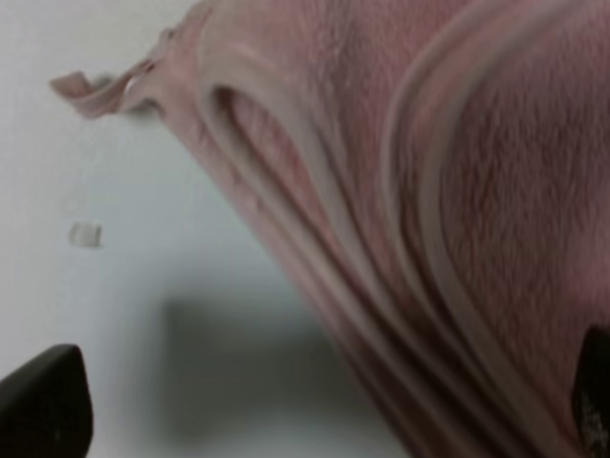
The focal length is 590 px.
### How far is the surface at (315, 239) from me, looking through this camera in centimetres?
13.8 cm

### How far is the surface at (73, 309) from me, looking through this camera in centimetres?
14.1 cm

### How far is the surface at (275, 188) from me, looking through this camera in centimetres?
13.8 cm

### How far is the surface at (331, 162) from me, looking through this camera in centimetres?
13.5 cm

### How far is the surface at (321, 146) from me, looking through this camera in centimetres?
13.4 cm

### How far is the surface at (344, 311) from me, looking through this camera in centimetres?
14.0 cm

